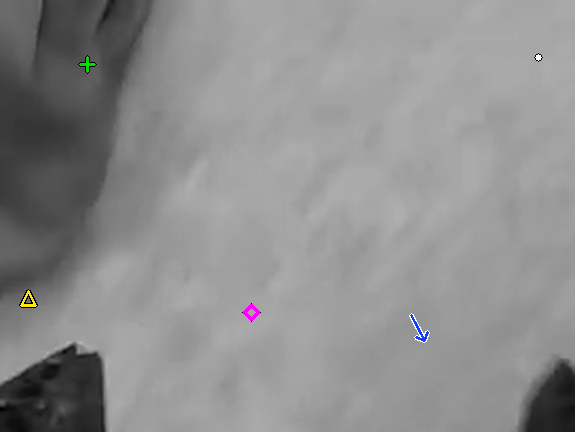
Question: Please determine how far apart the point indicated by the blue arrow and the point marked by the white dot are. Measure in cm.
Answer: The segment joining the point indicated by the blue arrow and the point marked by the white dot has a length of 10.3 centimeters.

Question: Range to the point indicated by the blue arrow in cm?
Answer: From where the picture was taken, the point indicated by the blue arrow is about 33.3 centimeters away.

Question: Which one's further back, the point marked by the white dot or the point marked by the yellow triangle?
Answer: Of the point marked by the white dot and the point marked by the yellow triangle, the one with the larger depth is the point marked by the white dot.

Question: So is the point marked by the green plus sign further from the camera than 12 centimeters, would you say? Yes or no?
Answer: Yes.

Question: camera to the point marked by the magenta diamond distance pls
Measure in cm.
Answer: The range from the camera to the point marked by the magenta diamond is 31.0 centimeters.

